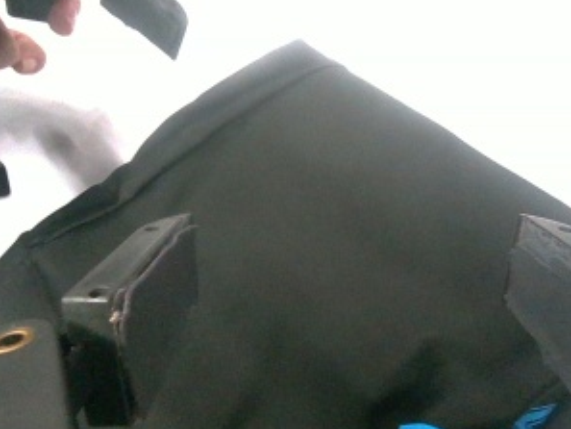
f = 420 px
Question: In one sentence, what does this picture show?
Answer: A dark piece of fabric lies on a bright white surface between two dark gripper jaws, with some fingertips visible at the upper left.

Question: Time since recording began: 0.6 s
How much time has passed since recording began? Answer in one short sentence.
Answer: 0.6 s have passed since recording began.

Question: Range to the cloth located at x=364, y=179?
Answer: roughly 189 mm

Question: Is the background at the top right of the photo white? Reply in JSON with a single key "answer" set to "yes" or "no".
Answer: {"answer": "yes"}

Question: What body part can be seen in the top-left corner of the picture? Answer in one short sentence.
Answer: Human fingertips can be seen there.

